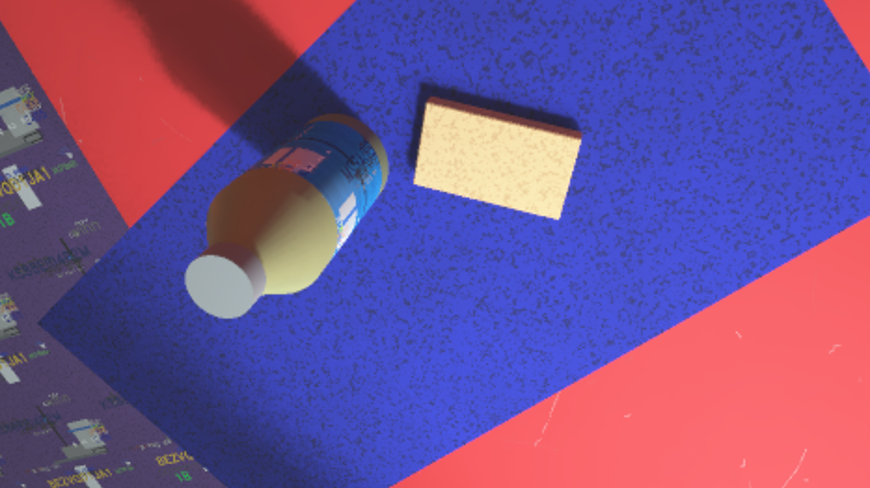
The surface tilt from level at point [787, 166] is 0 deg.
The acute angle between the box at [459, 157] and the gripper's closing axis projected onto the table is 11 deg.
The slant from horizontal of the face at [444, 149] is 0 deg.
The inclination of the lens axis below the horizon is 61 deg.
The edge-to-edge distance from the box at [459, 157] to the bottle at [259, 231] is 18 millimetres.
